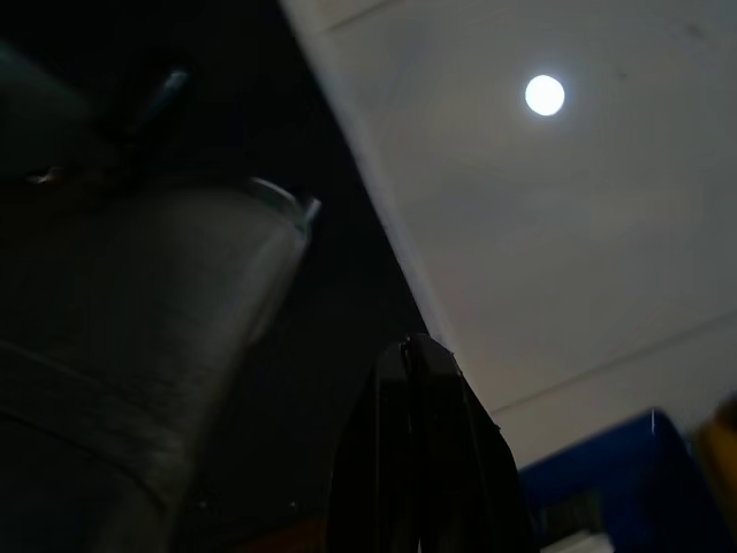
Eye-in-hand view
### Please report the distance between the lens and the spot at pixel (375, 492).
Depth: 0.07 m.

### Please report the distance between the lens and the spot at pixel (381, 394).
Depth: 0.08 m.

